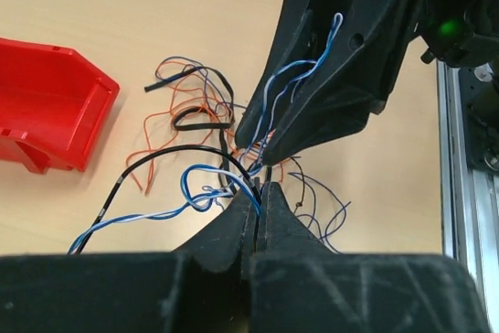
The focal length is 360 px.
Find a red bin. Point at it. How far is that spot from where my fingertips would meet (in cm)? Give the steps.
Where the fingertips would meet: at (262, 186), depth ≈ 14.9 cm
Red bin: at (47, 101), depth ≈ 43.6 cm
Forward = object depth - fingertip depth = 43.6 - 14.9 = 28.7 cm
Right of the fingertips ≈ -27.6 cm
Down from the fingertips ≈ -7.4 cm
Straight-line distance = sqrt(forward^2 + right^2 + down^2) = sqrt(28.7^2 + (-27.6)^2 + (-7.4)^2) = 40.5 cm
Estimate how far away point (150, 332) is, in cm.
3.1
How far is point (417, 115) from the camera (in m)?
0.523
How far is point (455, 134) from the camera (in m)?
0.507
